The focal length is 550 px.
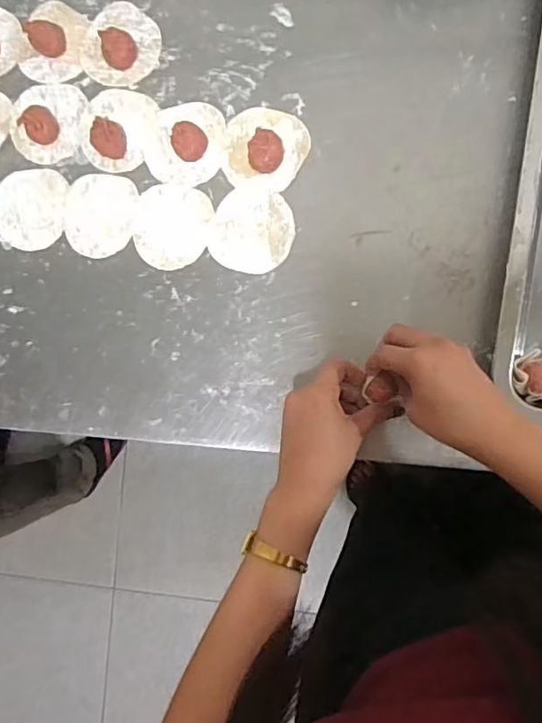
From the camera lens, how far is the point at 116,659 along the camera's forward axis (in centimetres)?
133.6

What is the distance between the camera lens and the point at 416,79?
0.499 m

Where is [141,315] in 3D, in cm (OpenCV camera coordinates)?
(-12.5, -4.4, 53.6)

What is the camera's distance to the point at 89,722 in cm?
136.0

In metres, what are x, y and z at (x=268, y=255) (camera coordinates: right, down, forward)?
(-0.001, -0.100, 0.517)

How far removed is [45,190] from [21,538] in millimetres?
1075

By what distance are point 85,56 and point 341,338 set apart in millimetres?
385

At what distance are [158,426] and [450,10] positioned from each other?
47.3cm

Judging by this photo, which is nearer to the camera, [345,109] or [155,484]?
[345,109]

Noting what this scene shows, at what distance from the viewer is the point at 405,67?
0.502 m

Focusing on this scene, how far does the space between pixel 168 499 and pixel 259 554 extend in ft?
3.242

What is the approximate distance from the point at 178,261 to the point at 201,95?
0.165 meters

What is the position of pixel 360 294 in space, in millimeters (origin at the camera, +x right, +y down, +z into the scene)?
(83, -61, 496)

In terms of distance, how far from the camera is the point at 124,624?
4.442 ft

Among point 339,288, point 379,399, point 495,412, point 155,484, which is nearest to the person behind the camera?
point 495,412

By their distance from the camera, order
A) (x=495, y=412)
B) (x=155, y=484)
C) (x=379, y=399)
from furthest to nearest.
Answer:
(x=155, y=484)
(x=379, y=399)
(x=495, y=412)

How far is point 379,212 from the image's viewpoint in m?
0.499

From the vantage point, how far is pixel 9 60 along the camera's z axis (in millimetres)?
579

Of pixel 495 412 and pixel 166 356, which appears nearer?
pixel 495 412

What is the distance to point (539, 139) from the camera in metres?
0.433

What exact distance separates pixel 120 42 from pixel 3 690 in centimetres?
153.8

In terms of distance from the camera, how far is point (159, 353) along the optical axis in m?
0.530

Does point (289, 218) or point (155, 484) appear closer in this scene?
point (289, 218)
